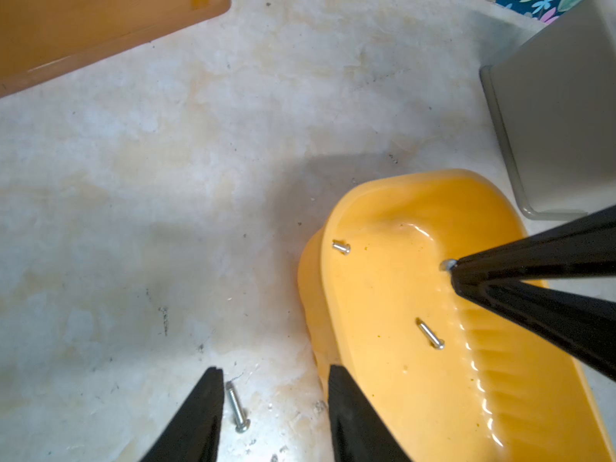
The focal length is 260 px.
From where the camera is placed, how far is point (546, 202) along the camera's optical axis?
11.90 inches

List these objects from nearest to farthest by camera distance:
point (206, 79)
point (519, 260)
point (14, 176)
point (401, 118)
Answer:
1. point (519, 260)
2. point (14, 176)
3. point (206, 79)
4. point (401, 118)

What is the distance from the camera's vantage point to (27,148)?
0.470 ft

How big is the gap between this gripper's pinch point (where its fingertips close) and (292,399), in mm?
91

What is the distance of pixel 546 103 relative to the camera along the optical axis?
29.8cm

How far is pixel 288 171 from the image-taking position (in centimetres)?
20.9

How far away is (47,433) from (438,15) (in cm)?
52.5

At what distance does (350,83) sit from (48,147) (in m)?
0.250

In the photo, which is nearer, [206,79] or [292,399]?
[292,399]

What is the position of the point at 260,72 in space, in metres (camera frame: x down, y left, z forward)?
(-0.129, 0.043, 0.223)

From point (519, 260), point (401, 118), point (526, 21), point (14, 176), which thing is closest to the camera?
point (519, 260)

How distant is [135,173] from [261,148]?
0.303 ft

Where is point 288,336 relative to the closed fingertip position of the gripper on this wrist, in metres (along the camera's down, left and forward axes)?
(0.018, 0.005, 0.083)

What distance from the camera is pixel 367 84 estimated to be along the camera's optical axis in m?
0.270

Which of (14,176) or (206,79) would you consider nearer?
(14,176)

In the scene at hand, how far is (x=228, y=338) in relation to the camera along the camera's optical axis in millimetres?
162

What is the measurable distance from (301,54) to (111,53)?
158 millimetres

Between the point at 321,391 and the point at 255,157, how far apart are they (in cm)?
16.6

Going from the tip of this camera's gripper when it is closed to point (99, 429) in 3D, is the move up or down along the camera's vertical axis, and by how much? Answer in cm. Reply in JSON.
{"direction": "down", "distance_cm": 4.9}

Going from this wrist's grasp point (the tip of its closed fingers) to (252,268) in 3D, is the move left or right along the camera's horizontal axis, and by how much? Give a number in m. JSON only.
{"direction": "left", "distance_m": 0.031}

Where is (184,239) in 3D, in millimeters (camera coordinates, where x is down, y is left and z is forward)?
(6, 83, 166)

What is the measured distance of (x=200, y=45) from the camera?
206 mm

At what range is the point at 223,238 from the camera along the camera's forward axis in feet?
0.578

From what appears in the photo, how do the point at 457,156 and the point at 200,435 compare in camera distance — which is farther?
the point at 457,156

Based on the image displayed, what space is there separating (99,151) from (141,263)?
0.251ft

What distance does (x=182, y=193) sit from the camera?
0.567ft

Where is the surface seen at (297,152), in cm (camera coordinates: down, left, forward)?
(-6.1, 1.0, 21.7)
